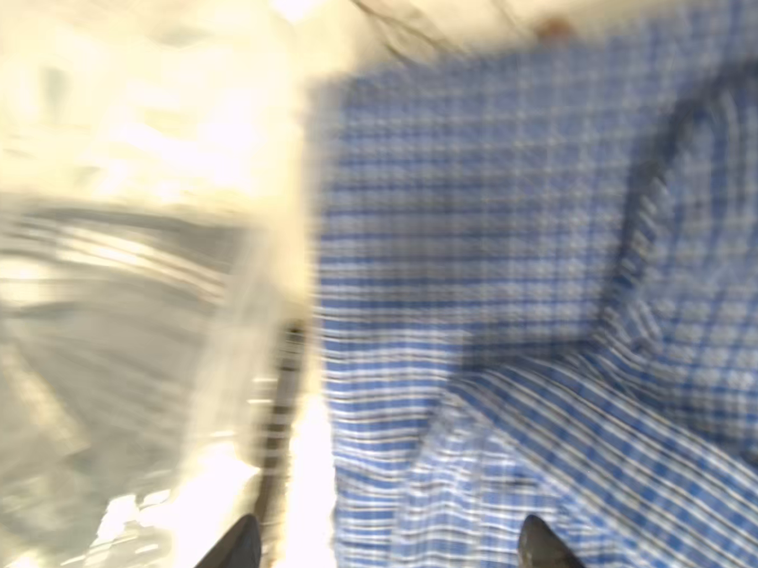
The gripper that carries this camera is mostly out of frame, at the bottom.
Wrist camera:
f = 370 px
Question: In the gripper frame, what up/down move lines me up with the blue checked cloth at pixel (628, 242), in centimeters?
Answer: Up 5.8cm

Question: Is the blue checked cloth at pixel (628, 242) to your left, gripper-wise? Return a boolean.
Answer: False

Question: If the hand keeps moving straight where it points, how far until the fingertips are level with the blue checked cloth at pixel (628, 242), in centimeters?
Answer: 5.2cm

